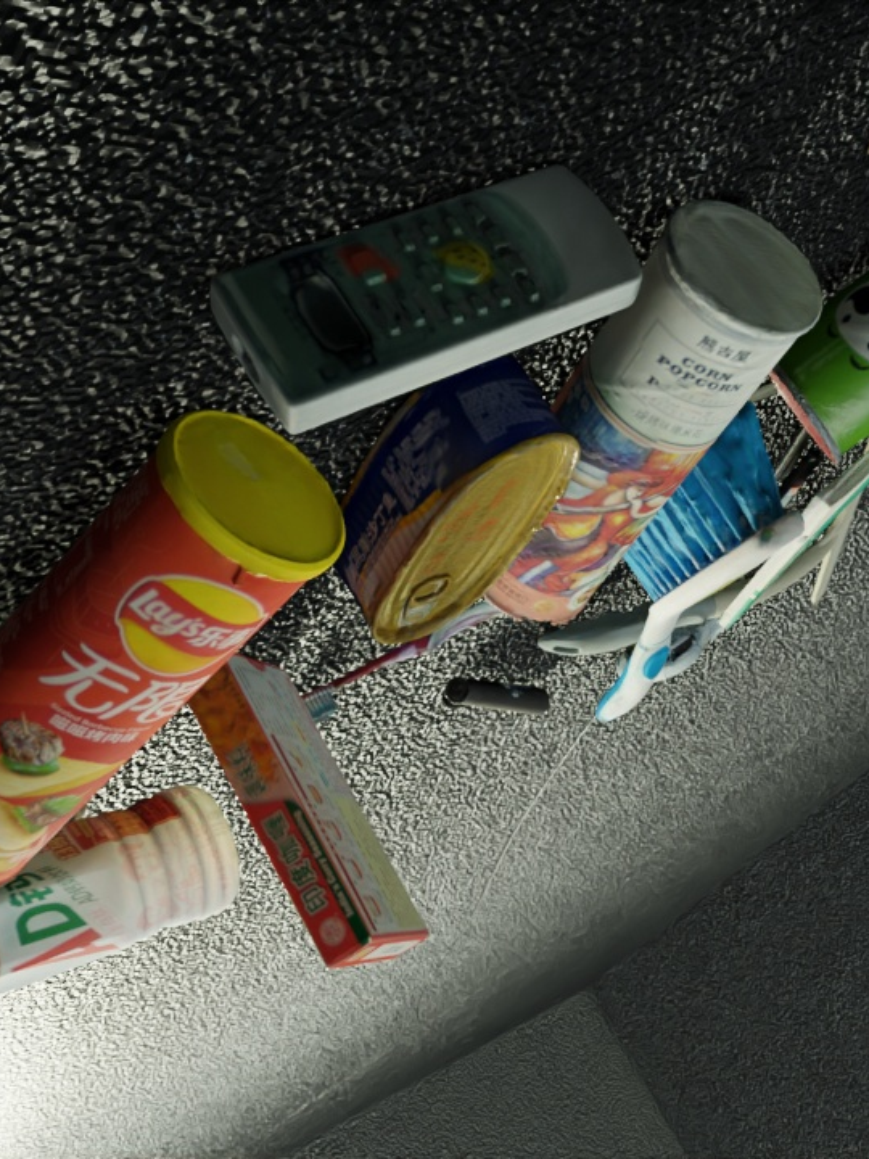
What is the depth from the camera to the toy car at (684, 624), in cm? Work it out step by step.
Edge pixels: (617, 677), (741, 578)
True size parallel to the image plane ≈ 11.8 cm
Apparent size = √((741 − 617)² + (677 − 578)²) = 159 px
Focal length ≈ 1480 px
Distance from the camera = focal length × true size ÷ apparent size = 1480 × 11.8 ÷ 159 = 109.8 cm
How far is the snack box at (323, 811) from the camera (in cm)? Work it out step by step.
Edge pixels: (228, 661), (387, 960)
True size parallel to the image plane ≈ 15.9 cm
Apparent size = √((387 − 228)² + (960 − 661)²) = 339 px
Distance from the camera = focal length × true size ÷ apparent size = 1480 × 15.9 ÷ 339 = 69.4 cm
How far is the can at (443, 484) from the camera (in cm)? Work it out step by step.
Edge pixels: (534, 383), (360, 610)
True size parallel to the image plane ≈ 12.3 cm
Apparent size = √((534 − 360)² + (610 − 383)²) = 286 px
Distance from the camera = focal length × true size ÷ apparent size = 1480 × 12.3 ÷ 286 = 63.7 cm
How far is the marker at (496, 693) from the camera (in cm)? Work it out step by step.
Edge pixels: (443, 690), (550, 701)
True size parallel to the image plane ≈ 7.1 cm
Apparent size = √((550 − 443)² + (701 − 690)²) = 108 px
Distance from the camera = focal length × true size ÷ apparent size = 1480 × 7.1 ÷ 108 = 97.3 cm
